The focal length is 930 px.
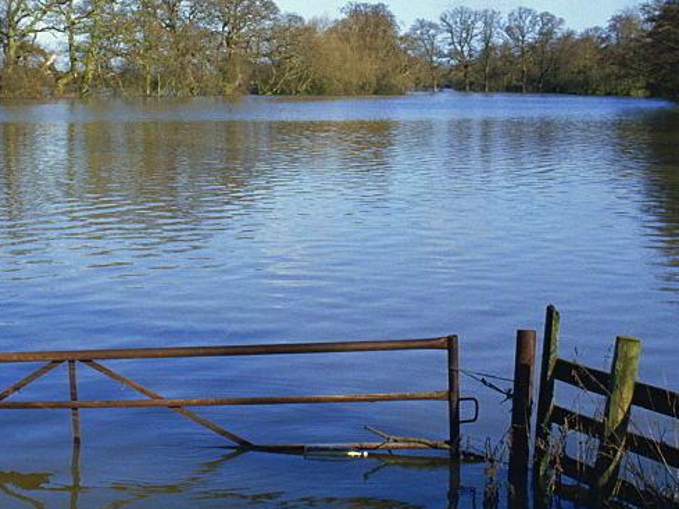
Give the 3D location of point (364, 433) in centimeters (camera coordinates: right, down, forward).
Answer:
(20, 150, 813)

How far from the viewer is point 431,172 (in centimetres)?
2752

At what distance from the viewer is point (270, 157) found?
1239 inches

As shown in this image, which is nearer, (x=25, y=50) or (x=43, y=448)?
(x=43, y=448)

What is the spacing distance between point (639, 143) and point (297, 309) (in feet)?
98.1

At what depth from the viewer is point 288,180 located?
25.1m

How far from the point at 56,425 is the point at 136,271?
597cm

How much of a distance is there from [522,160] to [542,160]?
62 cm

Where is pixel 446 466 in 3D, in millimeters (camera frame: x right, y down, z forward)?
(778, 1570, 7253)

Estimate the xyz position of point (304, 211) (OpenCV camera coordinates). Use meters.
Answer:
(-0.75, -0.92, 19.81)

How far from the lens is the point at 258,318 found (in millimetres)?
11450

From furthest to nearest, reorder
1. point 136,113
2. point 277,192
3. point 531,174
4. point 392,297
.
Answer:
1. point 136,113
2. point 531,174
3. point 277,192
4. point 392,297

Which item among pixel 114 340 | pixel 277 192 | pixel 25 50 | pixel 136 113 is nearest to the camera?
pixel 114 340

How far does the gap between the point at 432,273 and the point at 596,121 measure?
45.3 metres

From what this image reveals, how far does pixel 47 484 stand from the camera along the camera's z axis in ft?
22.2

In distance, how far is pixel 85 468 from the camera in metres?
7.12

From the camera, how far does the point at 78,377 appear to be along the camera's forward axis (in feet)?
30.4

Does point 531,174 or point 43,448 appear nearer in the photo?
point 43,448

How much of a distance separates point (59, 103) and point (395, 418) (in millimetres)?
65505

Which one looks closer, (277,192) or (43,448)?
(43,448)

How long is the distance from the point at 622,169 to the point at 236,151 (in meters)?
12.9

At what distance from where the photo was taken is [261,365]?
9.84 metres

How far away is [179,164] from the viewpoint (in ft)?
93.3
